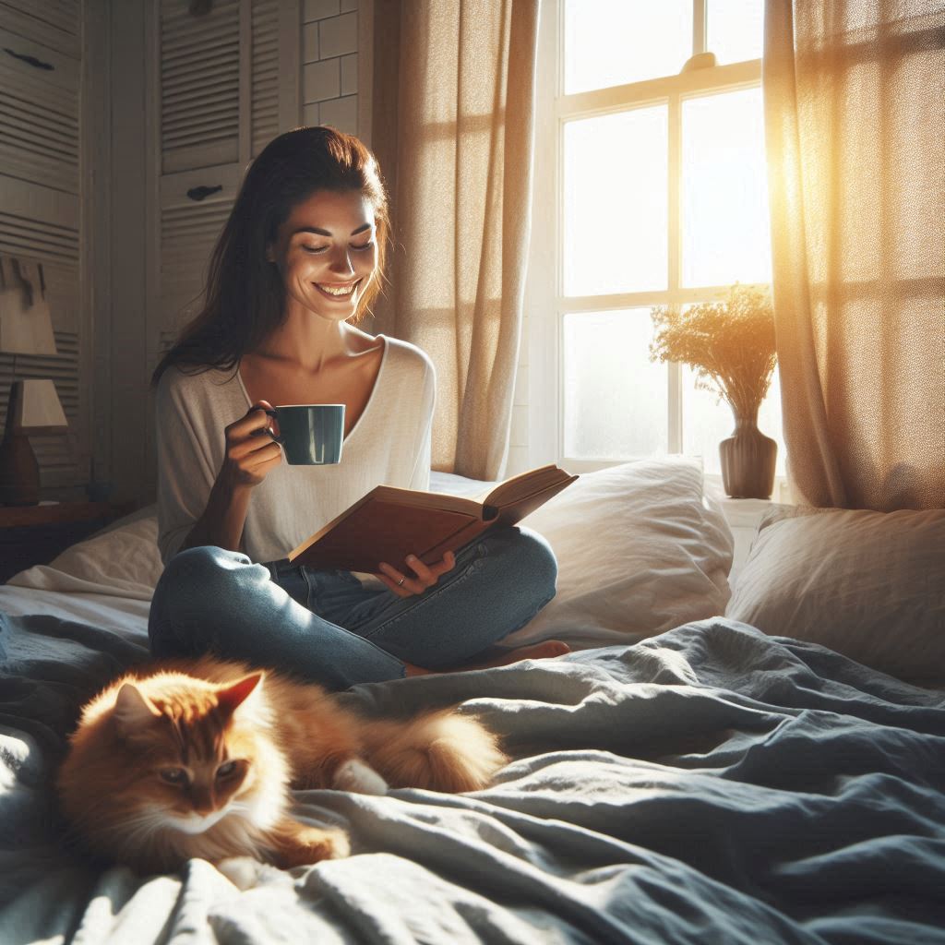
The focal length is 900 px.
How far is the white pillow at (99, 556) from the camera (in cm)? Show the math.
Edges: (10, 585), (154, 509)
Real size ≈ 37.2 cm
Size in pixels = √((154 − 10)² + (585 − 509)²) = 163 px
Distance from the camera = focal length × real size ÷ size in pixels = 900 × 37.2 ÷ 163 = 205.4 cm
